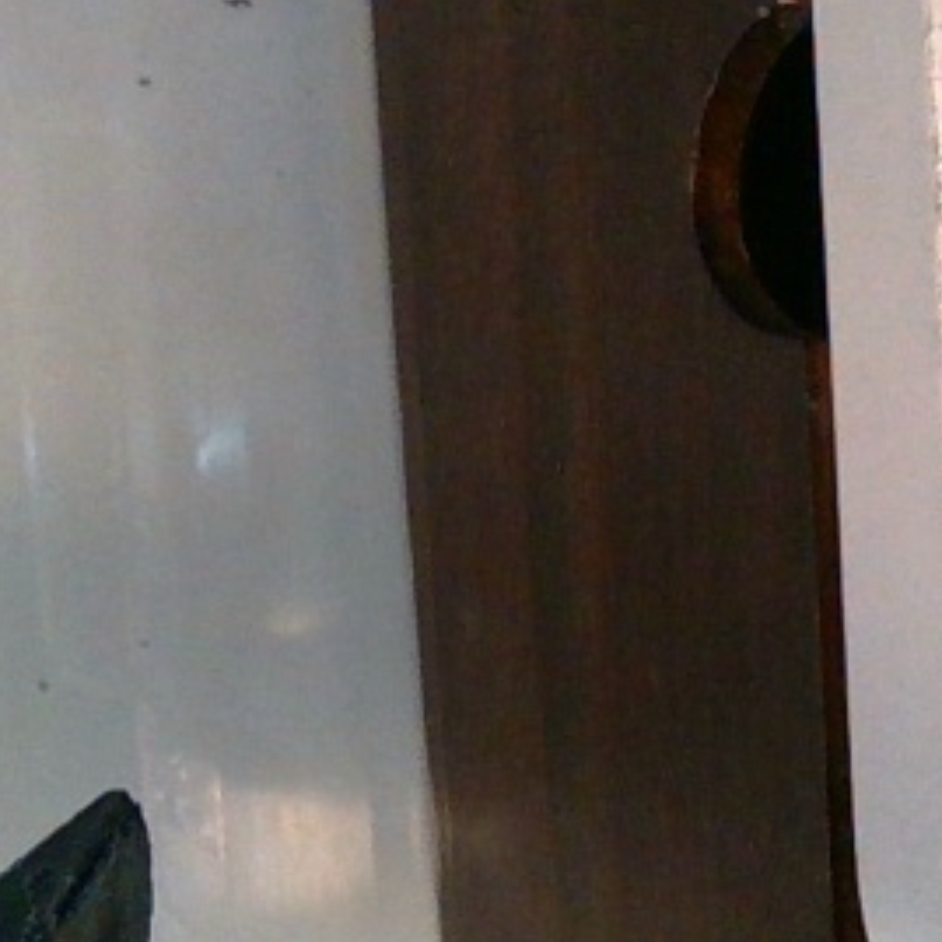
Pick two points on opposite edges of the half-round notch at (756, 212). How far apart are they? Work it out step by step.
Actual span ≈ 3.5 cm
Edge pixels: (746, 28), (763, 329)
Span in pixels = √((763 − 746)² + (329 − 28)²) = 301 px
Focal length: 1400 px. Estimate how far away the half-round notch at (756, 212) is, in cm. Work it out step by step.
Depth = focal length × actual span / span in pixels = 1400 × 3.5 / 301 = 16.3 cm
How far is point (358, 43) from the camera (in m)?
0.257
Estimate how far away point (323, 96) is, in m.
0.253
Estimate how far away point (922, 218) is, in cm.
10.3
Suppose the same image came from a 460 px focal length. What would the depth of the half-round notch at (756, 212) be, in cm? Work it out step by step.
Depth = focal length × actual span / span in pixels = 460 × 3.5 / 301 = 5.3 cm
